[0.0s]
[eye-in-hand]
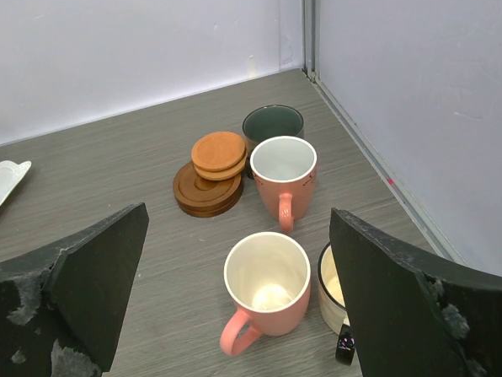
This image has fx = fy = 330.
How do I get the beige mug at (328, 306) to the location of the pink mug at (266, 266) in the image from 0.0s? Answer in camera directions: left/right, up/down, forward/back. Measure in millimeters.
58 mm left / 29 mm up / 37 mm forward
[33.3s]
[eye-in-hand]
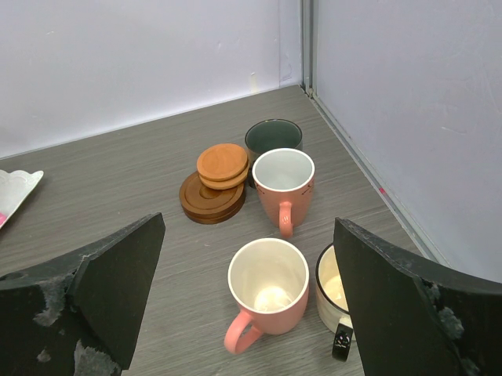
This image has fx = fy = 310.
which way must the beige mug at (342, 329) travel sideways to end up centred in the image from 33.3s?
left
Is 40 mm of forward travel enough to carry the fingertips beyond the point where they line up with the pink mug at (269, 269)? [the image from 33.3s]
no
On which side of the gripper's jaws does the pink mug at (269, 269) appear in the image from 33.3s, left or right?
right
